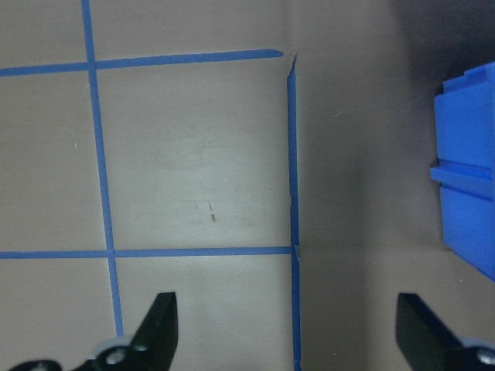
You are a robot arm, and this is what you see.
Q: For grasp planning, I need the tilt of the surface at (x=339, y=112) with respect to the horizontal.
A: 0 deg
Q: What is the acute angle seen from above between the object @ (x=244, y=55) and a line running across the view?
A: 3 deg
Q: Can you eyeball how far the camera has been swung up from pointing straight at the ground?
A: 10 deg
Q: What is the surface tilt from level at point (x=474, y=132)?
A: 90 deg
